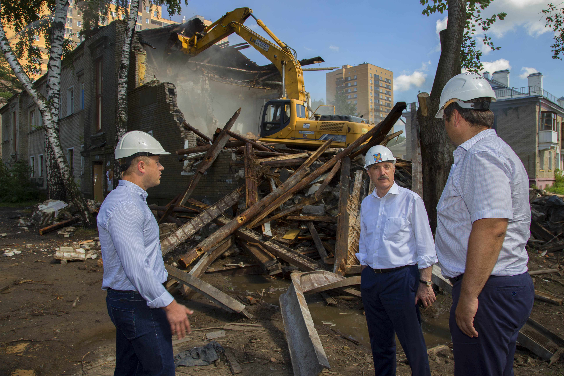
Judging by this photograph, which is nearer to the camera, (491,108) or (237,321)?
(237,321)

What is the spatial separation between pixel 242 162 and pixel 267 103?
3.90 m

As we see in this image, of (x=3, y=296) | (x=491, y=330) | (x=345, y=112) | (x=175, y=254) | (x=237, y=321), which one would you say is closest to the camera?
(x=491, y=330)

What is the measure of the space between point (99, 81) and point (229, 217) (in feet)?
41.8

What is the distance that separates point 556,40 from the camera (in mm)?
9266

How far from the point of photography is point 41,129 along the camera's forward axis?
22.0 metres

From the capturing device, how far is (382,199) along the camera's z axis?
2578 mm

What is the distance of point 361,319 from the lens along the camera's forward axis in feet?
14.3

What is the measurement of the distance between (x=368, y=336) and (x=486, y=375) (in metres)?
2.54

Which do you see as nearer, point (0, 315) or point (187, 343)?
point (187, 343)

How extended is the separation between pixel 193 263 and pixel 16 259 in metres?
4.26

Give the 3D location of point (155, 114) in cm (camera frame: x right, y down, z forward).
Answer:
(-499, -289, 1255)

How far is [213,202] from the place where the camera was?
31.0ft

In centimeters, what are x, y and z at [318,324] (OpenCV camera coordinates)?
(47, 176, 411)

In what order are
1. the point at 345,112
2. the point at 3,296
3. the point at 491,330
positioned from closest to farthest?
the point at 491,330 → the point at 3,296 → the point at 345,112

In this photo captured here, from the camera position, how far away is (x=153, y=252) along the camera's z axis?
1904mm

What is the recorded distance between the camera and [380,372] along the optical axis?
2426mm

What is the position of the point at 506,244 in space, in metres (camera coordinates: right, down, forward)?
(1.07, 0.27, 1.52)

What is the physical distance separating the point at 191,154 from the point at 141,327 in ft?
29.3

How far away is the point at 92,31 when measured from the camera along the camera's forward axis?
16.1m

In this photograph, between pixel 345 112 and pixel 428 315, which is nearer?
pixel 428 315

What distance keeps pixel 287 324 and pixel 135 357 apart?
1852mm

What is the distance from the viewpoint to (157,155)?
6.73 feet
